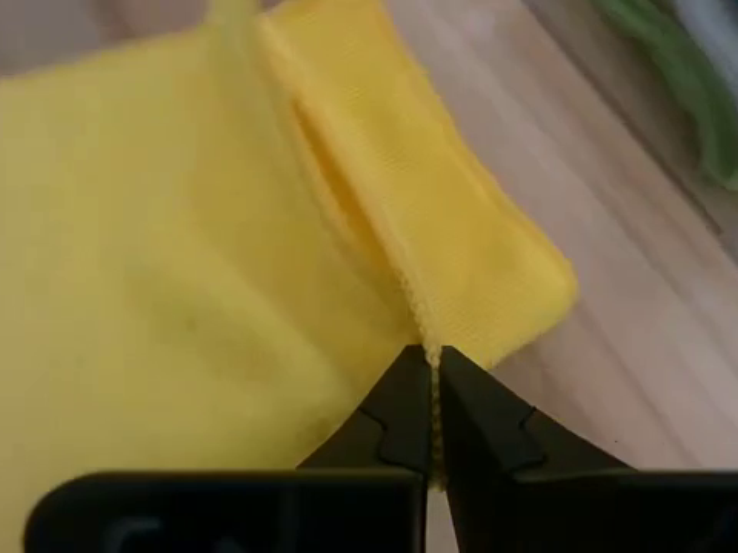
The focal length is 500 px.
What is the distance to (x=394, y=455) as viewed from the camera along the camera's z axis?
61 mm

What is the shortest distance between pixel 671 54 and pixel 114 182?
217 mm

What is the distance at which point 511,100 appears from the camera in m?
0.20

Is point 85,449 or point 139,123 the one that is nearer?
point 85,449

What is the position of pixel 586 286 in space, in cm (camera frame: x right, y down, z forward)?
(7.9, 0.4, 17.7)

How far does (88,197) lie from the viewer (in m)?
0.15

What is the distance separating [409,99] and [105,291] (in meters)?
0.11

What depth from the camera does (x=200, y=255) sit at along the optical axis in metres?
0.15

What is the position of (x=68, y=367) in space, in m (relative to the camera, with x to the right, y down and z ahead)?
(-0.081, 0.025, 0.136)

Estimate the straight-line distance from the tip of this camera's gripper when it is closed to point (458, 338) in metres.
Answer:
0.04

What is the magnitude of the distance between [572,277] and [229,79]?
0.13 meters

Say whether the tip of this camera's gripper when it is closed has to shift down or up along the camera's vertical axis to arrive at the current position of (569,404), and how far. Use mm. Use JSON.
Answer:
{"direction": "down", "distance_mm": 23}

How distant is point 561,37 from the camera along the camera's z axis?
0.722ft

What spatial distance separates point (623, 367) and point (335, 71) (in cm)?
14.2

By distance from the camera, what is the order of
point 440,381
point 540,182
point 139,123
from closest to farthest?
1. point 440,381
2. point 139,123
3. point 540,182

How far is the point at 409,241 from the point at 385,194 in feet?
0.06

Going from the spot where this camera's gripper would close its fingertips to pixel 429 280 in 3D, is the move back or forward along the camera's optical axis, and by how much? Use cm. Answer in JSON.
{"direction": "forward", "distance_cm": 4.2}

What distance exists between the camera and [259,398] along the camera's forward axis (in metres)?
0.14

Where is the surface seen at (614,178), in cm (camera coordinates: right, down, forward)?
(9.9, -4.0, 19.7)

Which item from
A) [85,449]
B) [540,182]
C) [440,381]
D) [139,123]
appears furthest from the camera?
[540,182]

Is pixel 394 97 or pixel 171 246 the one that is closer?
pixel 171 246

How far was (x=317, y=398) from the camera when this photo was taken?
14.4 cm

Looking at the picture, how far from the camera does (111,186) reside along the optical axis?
152mm

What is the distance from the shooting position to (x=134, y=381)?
13.8 centimetres

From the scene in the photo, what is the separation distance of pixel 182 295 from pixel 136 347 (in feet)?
0.06

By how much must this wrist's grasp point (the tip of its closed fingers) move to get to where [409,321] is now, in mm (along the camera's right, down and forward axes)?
(-3, -6, 41)
